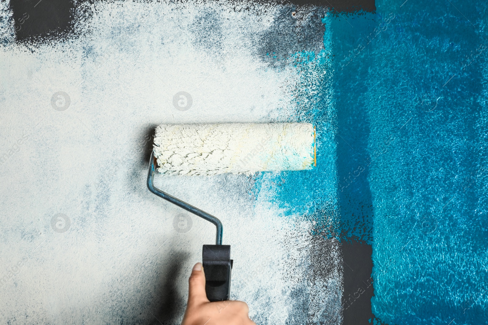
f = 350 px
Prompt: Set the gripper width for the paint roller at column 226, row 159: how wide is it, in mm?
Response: Something like 197 mm.

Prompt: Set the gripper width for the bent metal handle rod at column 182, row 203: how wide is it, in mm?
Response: Something like 7 mm.

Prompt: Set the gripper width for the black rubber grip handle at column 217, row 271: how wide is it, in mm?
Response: Something like 28 mm.

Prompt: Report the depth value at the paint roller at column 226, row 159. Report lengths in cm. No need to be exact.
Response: It's roughly 39 cm from the lens.

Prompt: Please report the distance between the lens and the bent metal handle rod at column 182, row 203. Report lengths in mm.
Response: 395 mm or so.

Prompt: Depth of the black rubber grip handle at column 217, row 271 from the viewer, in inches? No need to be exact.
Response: The black rubber grip handle at column 217, row 271 sits about 15 in away.

